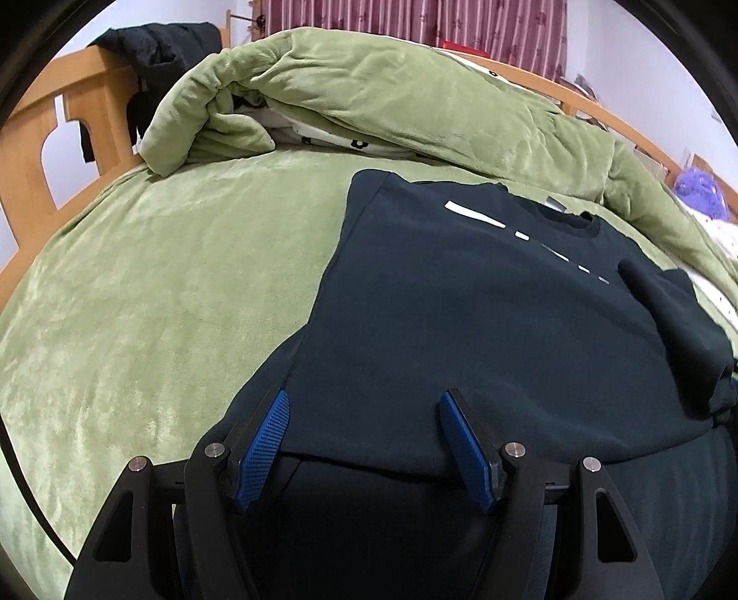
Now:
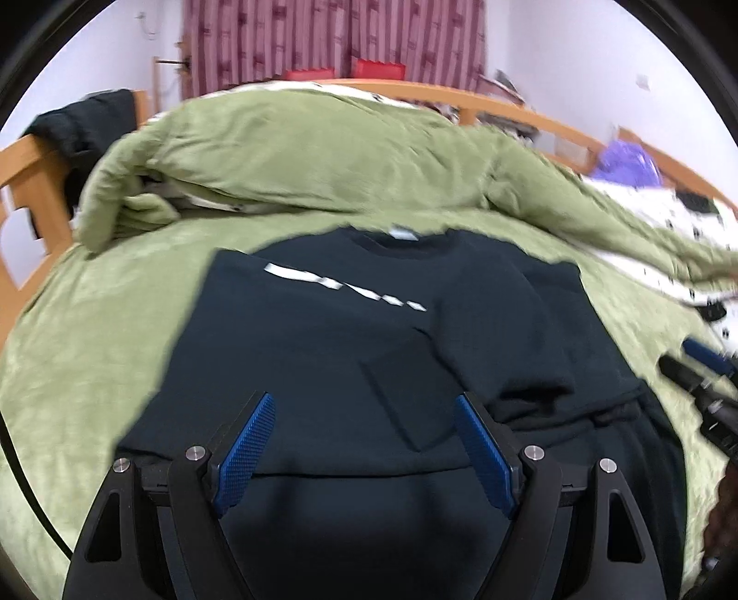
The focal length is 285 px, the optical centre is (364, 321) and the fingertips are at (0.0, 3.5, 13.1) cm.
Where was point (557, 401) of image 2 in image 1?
[711, 397]
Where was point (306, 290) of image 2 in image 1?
[503, 236]
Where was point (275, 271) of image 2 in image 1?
[454, 208]
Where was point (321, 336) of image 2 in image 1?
[537, 290]
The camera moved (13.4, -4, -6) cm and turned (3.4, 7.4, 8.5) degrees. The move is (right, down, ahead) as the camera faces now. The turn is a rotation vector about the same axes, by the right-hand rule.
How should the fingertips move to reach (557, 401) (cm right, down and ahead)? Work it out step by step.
In image 1: (711, 397)
Lens distortion: too large to triangulate
Depth ≈ 20.0 cm
Right of the camera ≈ 16.9 cm
Down from the camera ≈ 7.0 cm
Offset = (right, down, depth) - fingertips = (16.9, 7.0, 20.0) - (0.0, 3.5, 13.1) = (16.9, 3.5, 6.9) cm
Between the fingers? no
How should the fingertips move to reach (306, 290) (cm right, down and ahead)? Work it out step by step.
In image 1: (503, 236)
Lens distortion: too large to triangulate
Depth ≈ 28.4 cm
Right of the camera = (x - centre x) · depth / focal length = (306 - 364) · 28.4 / 285 = -5.8 cm
Down from the camera = (y - centre y) · depth / focal length = (290 - 321) · 28.4 / 285 = -3.1 cm
Offset = (right, down, depth) - fingertips = (-5.8, -3.1, 28.4) - (0.0, 3.5, 13.1) = (-5.8, -6.6, 15.3) cm
Between the fingers? no
